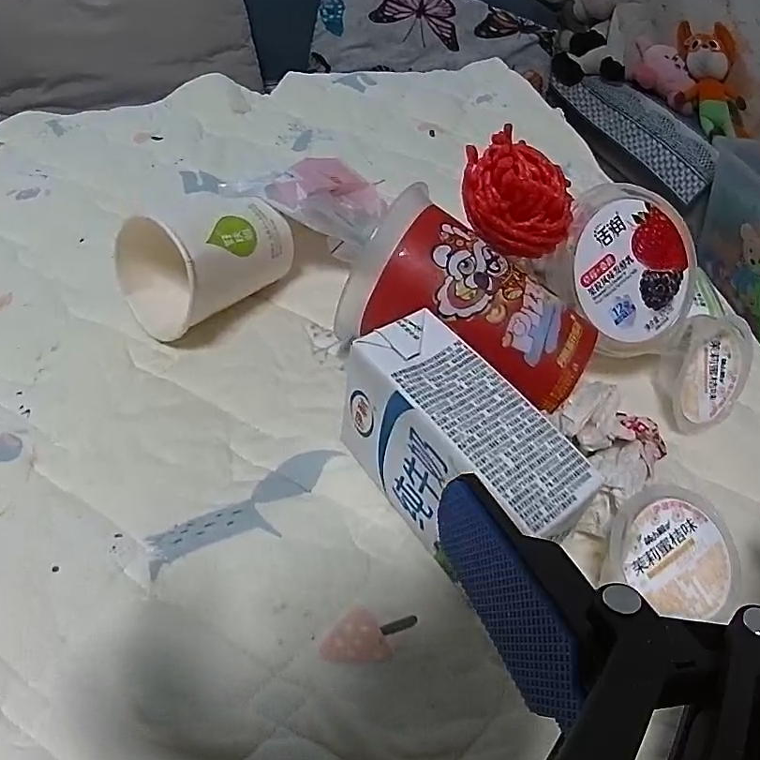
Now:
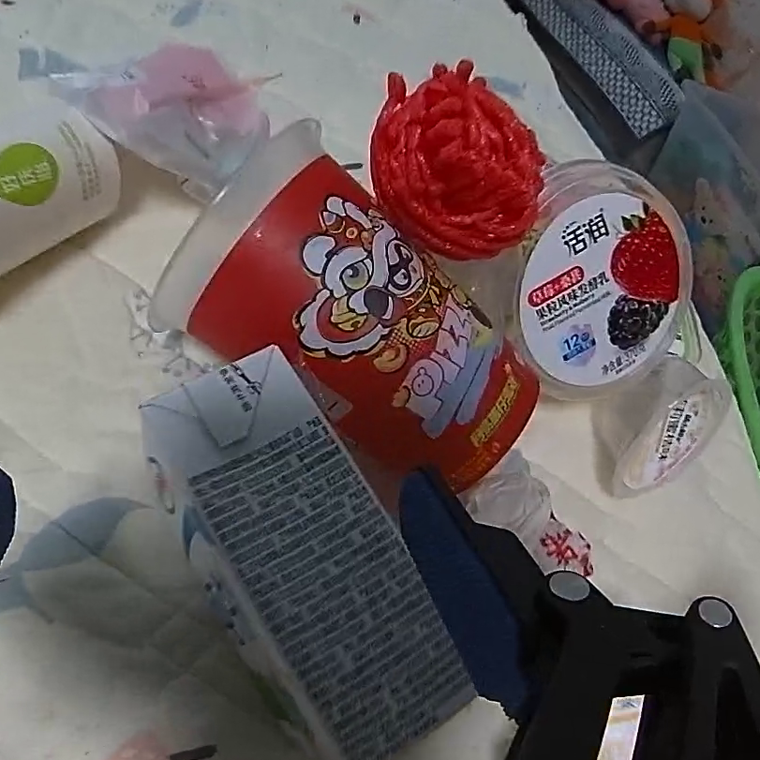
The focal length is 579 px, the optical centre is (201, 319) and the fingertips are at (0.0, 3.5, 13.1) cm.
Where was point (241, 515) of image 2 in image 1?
[426, 390]
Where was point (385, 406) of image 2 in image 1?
[498, 345]
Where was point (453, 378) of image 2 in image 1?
[537, 322]
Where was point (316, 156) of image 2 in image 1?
[428, 205]
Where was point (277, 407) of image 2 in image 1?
[434, 338]
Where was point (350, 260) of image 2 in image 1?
[461, 258]
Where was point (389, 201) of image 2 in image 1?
[478, 223]
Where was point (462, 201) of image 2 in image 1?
[522, 211]
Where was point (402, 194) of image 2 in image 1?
[485, 214]
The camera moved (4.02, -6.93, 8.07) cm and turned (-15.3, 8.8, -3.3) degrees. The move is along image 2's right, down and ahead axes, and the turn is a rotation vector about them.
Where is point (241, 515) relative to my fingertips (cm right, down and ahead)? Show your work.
Match in image 1: (426, 390)
Lens distortion: small
With the camera's turn undone = (426, 390) rotated by (15.3, -8.8, 3.3) degrees = (329, 244)
Parallax in y = 244 - 515 = -271 px
Pixels from centre = 244 - 319 = -75 px
Depth = (focal length × move down - pixels from centre × move ahead) / parallax = (579 × (-6.93) - (-75) × 8.07) / (-271) = (-4012.47 - (-605.25)) / (-271) = -3407.22 / (-271) = 12.6 cm
Right of the camera ≈ 0.9 cm
Down from the camera ≈ 4.4 cm
Offset = (right, down, depth) - fingertips = (0.9, 4.4, 12.6) - (0.0, 3.5, 13.1) = (0.9, 0.9, -0.5) cm
Would closing now pinch that exact spot? yes
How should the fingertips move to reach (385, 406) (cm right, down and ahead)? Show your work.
Match in image 1: (498, 345)
Lens distortion: significant, but it mostly cancels in the depth
With the camera's turn undone = (498, 345) rotated by (15.3, -8.8, 3.3) degrees = (400, 205)
Parallax in y = 205 - 406 = -201 px
Pixels from centre = 205 - 319 = -114 px
Depth = (focal length × move down - pixels from centre × move ahead) / parallax = (579 × (-6.93) - (-114) × 8.07) / (-201) = (-4012.47 - (-919.98)) / (-201) = -3092.49 / (-201) = 15.4 cm
Right of the camera ≈ 5.1 cm
Down from the camera ≈ 2.4 cm
Offset = (right, down, depth) - fingertips = (5.1, 2.4, 15.4) - (0.0, 3.5, 13.1) = (5.1, -1.1, 2.3) cm
Would closing now pinch that exact spot? no
